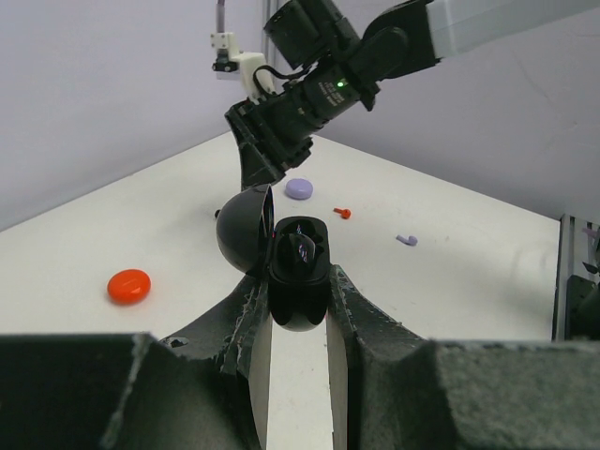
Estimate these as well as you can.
1. From where this photo was taken, how far away is the spot at (573, 171)?
The depth is 0.681m.
2. Does the camera see the spot at (558, 232) from a shorter distance than the spot at (11, 237)? True or false?
False
3. What's nearer the camera in this picture, the spot at (309, 45) or the spot at (412, 254)?
The spot at (309, 45) sits closer.
4. If I'm looking through this camera, how far away is the spot at (397, 60)?
It's roughly 0.335m from the lens.
5. How far is the spot at (352, 219) from me, looking through this camera?
Close to 0.628m.
